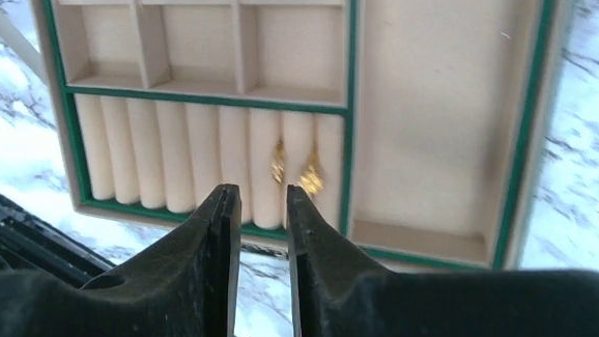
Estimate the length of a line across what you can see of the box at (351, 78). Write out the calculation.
Physical size ≈ 22.5 cm
Edge pixels: (48, 78), (555, 78)
Size in pixels = 555 - 48 = 507 px
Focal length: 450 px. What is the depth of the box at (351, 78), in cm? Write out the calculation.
Depth = focal length · physical size / size in pixels = 450 · 22.5 / 507 = 20.0 cm
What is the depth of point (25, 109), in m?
0.324
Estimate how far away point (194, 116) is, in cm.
21.3
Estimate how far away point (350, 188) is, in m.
0.197
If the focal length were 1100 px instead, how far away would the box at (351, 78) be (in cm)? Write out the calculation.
Depth = focal length · physical size / size in pixels = 1100 · 22.5 / 507 = 48.8 cm
